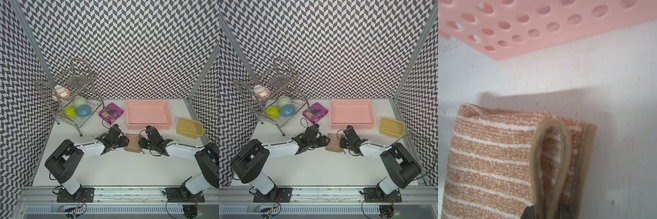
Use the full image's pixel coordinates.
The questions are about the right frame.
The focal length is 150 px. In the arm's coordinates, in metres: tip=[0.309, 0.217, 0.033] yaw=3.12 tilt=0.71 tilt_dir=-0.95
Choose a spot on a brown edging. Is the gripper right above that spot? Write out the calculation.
Brown edging: pixel (588, 163)
Spot straight below the gripper: (537, 209)
Error right in the image ≈ 0.030 m
Error up in the image ≈ 0.028 m
Image right, in the arm's axes = (cos(yaw), sin(yaw)) = (cos(3.12), sin(3.12)) = (-1.000, 0.022)
Image up, in the arm's axes = (-sin(yaw), cos(yaw)) = (-0.022, -1.000)
Move = error right × image right + error up × image up = 0.030 × (-1.000, 0.022) + 0.028 × (-0.022, -1.000) = (-0.031, -0.027) m
New position = tip + move = (0.309, 0.217) + (-0.031, -0.027) = (0.278, 0.190) m
Distance to move = √((-0.031)² + (-0.027)²) = 0.041 m
Lined up (within 0.02 m)? 0.041 ≥ 0.02, so no
